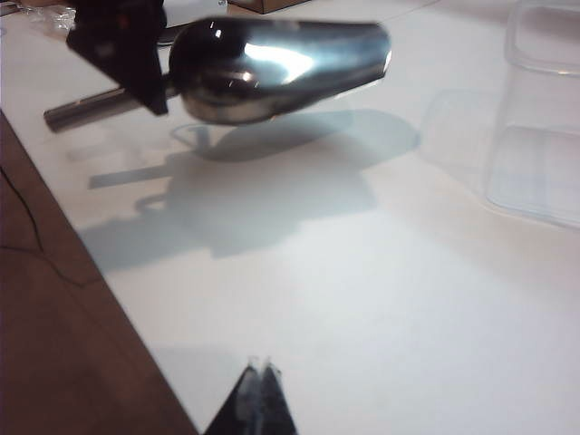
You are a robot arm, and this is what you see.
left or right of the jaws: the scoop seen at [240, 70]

Left.

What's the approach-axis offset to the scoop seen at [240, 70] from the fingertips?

21.7cm.

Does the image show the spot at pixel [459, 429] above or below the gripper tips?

Below.

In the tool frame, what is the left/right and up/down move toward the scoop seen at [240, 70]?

Left by 3.1cm, up by 2.2cm.

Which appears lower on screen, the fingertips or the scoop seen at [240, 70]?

The fingertips.

